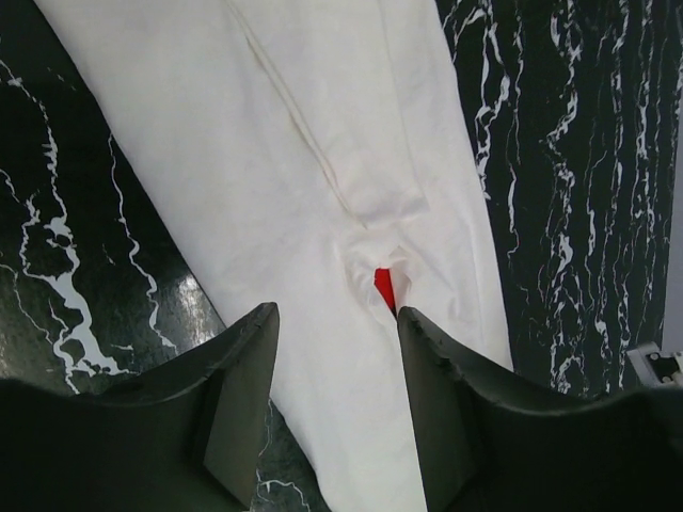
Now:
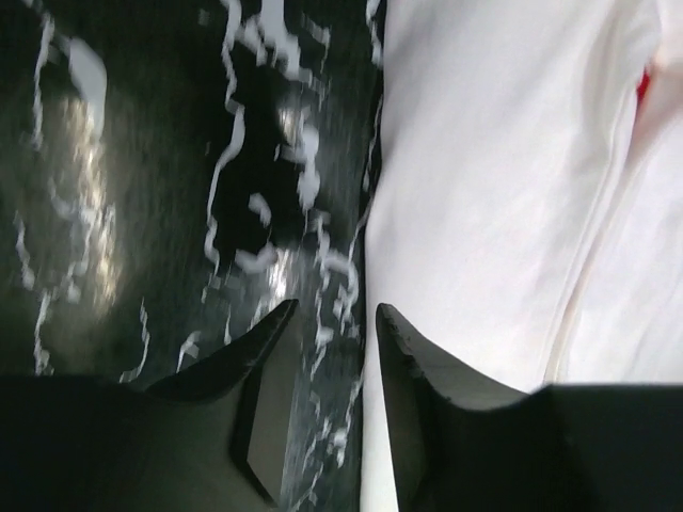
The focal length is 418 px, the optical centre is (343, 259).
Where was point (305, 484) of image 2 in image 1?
out of view
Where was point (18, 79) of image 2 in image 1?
out of view
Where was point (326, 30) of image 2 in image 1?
[128, 345]
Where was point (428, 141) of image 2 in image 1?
hidden
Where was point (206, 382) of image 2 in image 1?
on the gripper
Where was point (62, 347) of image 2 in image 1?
out of view
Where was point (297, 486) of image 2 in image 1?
out of view
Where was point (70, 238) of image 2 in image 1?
out of view
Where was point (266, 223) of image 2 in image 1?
hidden
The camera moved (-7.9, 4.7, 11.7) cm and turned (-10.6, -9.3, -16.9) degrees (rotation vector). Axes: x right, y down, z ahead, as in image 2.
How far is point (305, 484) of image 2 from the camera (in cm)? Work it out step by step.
In image 1: out of view, so can't triangulate
Depth ~ 23.3 cm
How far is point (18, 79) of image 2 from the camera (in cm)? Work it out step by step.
In image 1: out of view, so can't triangulate
Depth ~ 11.7 cm
